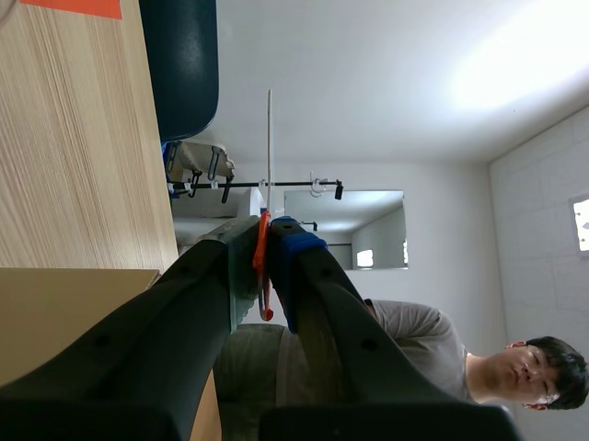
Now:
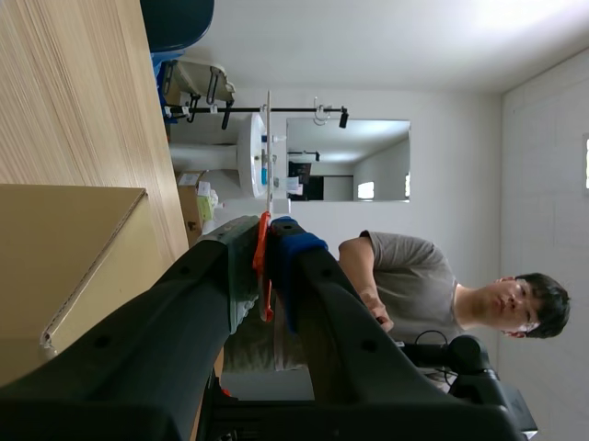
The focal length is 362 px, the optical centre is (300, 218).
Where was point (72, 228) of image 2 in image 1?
[96, 308]
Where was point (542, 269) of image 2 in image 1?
[550, 335]
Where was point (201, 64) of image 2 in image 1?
[203, 144]
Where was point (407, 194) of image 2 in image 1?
[405, 261]
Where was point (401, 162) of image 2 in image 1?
[397, 229]
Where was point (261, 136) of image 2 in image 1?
[260, 209]
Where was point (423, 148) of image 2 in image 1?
[418, 216]
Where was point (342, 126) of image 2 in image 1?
[338, 197]
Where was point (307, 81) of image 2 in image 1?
[303, 156]
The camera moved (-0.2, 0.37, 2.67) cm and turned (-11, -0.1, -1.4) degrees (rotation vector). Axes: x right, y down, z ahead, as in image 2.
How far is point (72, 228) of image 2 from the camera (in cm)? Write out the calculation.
Same point in image 1: (96, 308)
Lens distortion: small
Without the rotation = (96, 308) rotated by (11, 0.1, 1.4) degrees = (101, 232)
Parallax in x = 101 - 72 = 29 px
Pixels from centre = 101 - 300 = -199 px
Depth = (focal length * move right - pixels from centre * move ahead) / parallax = (362 * (-0.2) - (-199) * 2.67) / 29 = (-72.4 - (-531.33)) / 29 = 458.93 / 29 = 15.8 cm
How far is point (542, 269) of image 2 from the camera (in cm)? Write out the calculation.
Same point in image 1: (550, 335)
Lens distortion: small
Without the rotation = (550, 335) rotated by (11, 0.1, 1.4) degrees = (538, 268)
Parallax in x = 538 - 542 = -4 px, too small to triangulate
Depth by eye: about 202.9 cm
